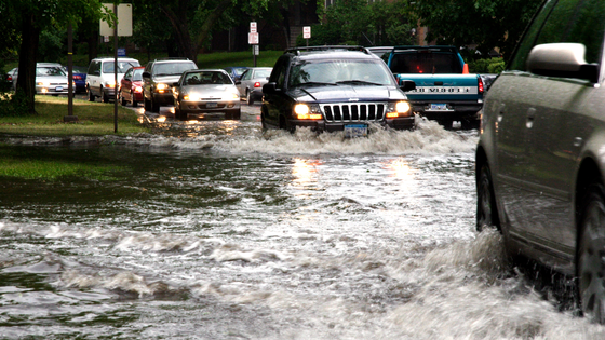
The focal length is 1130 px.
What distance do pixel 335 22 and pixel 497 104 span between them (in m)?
68.1

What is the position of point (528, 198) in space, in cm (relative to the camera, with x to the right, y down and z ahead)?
(119, 15, 594)

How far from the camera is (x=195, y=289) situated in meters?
6.54

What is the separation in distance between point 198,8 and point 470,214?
58451 mm

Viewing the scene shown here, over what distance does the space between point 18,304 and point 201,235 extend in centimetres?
269

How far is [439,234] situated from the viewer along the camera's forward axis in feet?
28.5

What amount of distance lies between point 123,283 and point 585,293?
114 inches

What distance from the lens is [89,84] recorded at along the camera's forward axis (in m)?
46.7

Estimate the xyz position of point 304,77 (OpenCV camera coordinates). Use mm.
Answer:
(27, -1537, 18674)

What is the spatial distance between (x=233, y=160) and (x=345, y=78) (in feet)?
10.1

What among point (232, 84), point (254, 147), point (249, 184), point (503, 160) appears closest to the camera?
point (503, 160)

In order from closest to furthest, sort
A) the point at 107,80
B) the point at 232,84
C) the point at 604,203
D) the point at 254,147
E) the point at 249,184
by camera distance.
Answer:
the point at 604,203 → the point at 249,184 → the point at 254,147 → the point at 232,84 → the point at 107,80

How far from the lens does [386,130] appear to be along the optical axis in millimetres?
17826

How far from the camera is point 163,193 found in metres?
11.8

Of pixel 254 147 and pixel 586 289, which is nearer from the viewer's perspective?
pixel 586 289

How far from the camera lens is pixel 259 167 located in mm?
15111

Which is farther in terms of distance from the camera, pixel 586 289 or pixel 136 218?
pixel 136 218

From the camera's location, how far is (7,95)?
98.0 ft

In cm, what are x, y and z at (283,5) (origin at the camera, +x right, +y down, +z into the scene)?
(-124, -1074, 7384)

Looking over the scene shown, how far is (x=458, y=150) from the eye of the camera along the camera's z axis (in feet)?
58.9

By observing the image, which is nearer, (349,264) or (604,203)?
(604,203)

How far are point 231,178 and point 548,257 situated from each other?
8226 mm

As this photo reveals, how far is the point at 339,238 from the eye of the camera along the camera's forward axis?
8579 millimetres
